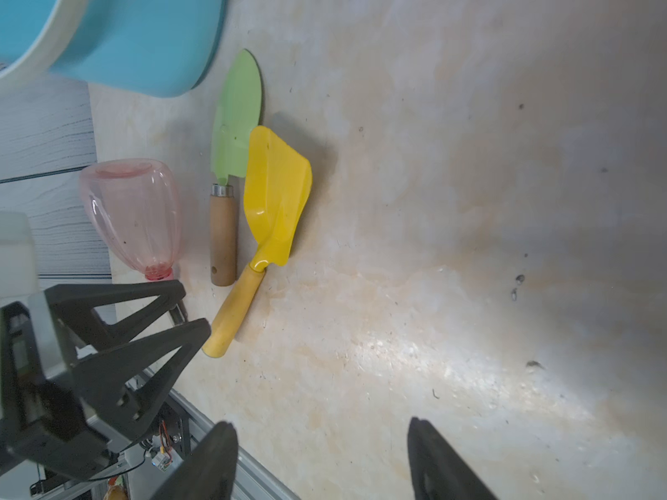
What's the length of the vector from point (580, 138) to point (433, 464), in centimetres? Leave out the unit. 12.0
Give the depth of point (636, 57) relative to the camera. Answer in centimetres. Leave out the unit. 10.3
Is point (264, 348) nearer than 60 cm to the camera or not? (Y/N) Y
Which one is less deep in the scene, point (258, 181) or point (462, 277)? point (462, 277)
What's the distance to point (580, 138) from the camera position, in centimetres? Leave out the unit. 11.2
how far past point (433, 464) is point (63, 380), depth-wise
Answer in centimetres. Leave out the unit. 6.6
